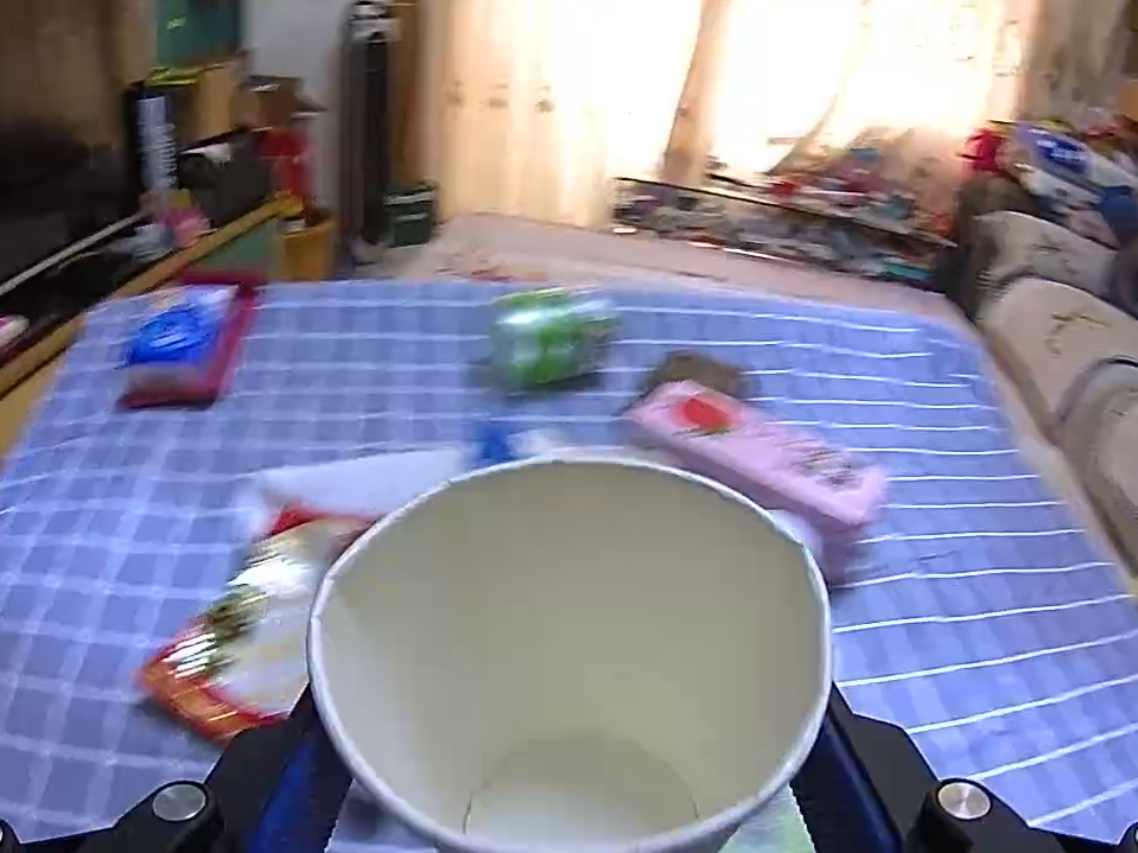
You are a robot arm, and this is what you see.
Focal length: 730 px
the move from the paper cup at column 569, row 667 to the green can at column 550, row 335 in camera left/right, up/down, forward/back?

left: 0.3 inches / up: 4.5 inches / forward: 11.1 inches

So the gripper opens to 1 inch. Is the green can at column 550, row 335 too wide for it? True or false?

true

